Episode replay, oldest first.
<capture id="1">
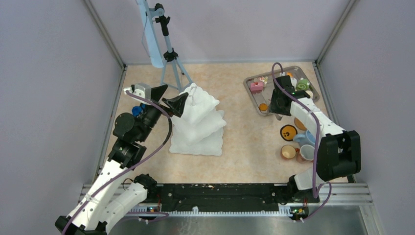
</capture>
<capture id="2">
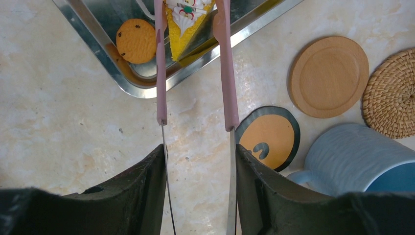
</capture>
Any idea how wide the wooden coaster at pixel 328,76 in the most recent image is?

~0.092 m.

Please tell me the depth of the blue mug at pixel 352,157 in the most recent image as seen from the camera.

~0.205 m.

